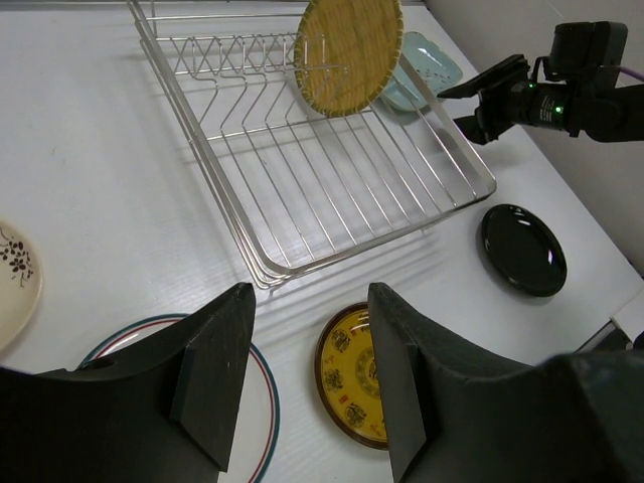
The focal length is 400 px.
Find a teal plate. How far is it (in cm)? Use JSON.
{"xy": [439, 70], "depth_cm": 71.1}
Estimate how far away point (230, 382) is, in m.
0.11
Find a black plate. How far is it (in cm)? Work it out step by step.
Position in the image: (524, 251)
Endpoints: (487, 213), (561, 287)
Size in pixels = √((561 - 487)² + (287 - 213)²) = 105 px
True size ≈ 14.7 cm
Depth = focal length · true size / size in pixels = 400 · 14.7 / 105 = 56.0 cm
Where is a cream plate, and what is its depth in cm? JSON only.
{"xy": [21, 274], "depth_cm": 34.7}
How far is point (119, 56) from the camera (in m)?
0.50
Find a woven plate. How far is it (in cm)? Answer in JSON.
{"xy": [352, 37], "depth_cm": 49.9}
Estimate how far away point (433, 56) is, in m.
0.72
